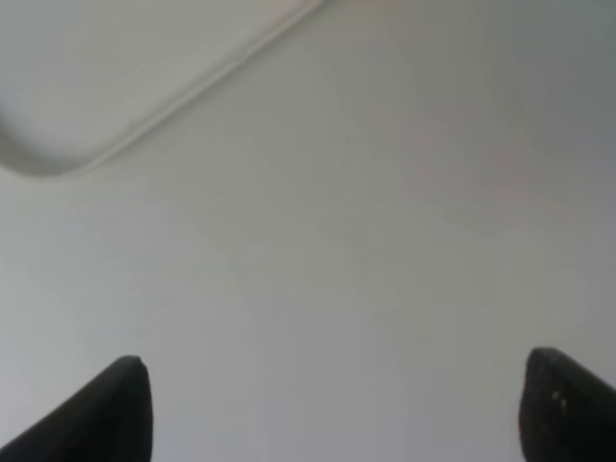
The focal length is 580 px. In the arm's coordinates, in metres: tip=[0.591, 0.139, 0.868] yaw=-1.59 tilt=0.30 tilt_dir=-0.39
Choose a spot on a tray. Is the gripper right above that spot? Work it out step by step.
Tray: at (94, 71)
Where the gripper would land: (287, 267)
Gap right in the image ≈ -0.075 m
Gap up in the image ≈ 0.081 m
Image right, in the arm's axes = (cos(yaw), sin(yaw)) = (cos(-1.59), sin(-1.59)) = (-0.019, -1.000)
Image up, in the arm's axes = (-sin(yaw), cos(yaw)) = (1.000, -0.019)
Move = gap right * image right + gap up * image up = -0.075 * (-0.019, -1.000) + 0.081 * (1.000, -0.019) = (0.082, 0.073) m
Target = tip + move = (0.591, 0.139) + (0.082, 0.073) = (0.673, 0.212) m
Distance to move = sqrt(0.082^2 + 0.073^2) = 0.110 m
Lined up (within 0.02 m)? 0.110 >= 0.02, so no
